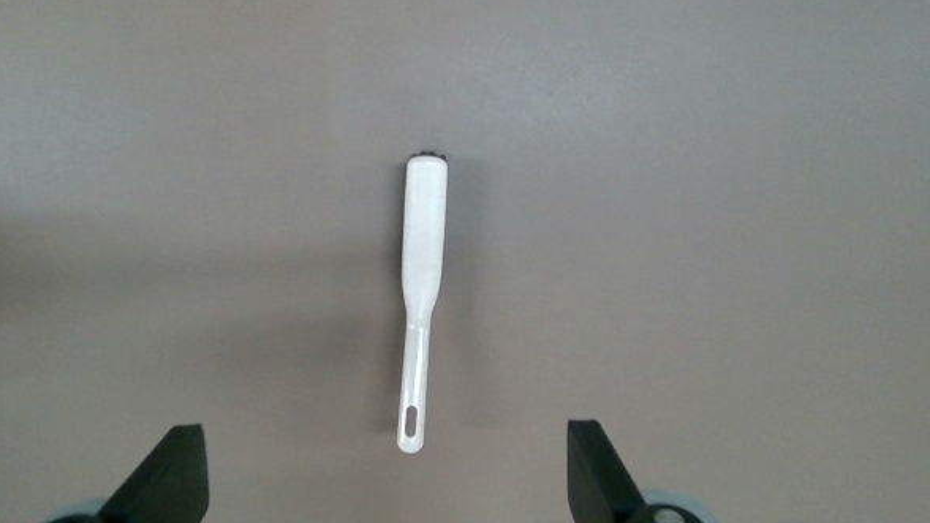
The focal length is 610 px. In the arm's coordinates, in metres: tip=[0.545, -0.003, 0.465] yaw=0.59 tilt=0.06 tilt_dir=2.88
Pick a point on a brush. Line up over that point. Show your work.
Brush: at (424, 240)
Spot straight below the gripper: (430, 241)
Error right in the image ≈ -0.006 m
Error up in the image ≈ 0.000 m
Image right, in the arm's axes = (cos(yaw), sin(yaw)) = (cos(0.59), sin(0.59)) = (0.831, 0.556)
Image up, in the arm's axes = (-sin(yaw), cos(yaw)) = (-0.556, 0.831)
Move = error right * image right + error up * image up = -0.006 * (0.831, 0.556) + 0.000 * (-0.556, 0.831) = (-0.005, -0.003) m
New position = tip + move = (0.545, -0.003) + (-0.005, -0.003) = (0.540, -0.006) m
Length of the move = sqrt((-0.005)^2 + (-0.003)^2) = 0.006 m
Already lined up (within 0.02 m)? 0.006 < 0.02, so yes
